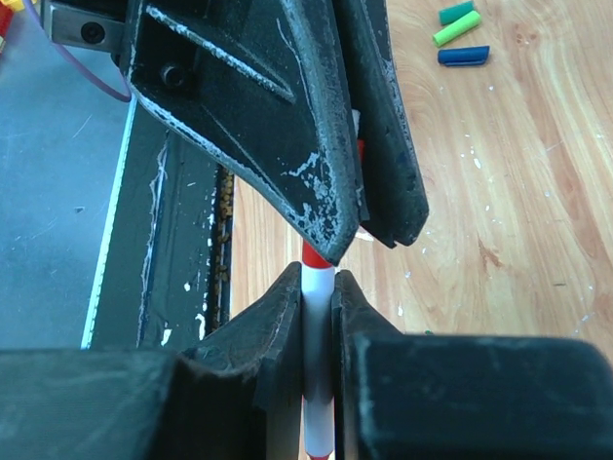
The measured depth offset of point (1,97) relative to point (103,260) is 21.9 cm.
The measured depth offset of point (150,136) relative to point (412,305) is 18.1 cm.
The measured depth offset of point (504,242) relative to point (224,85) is 16.7 cm.
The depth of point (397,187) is 9.9 cm.
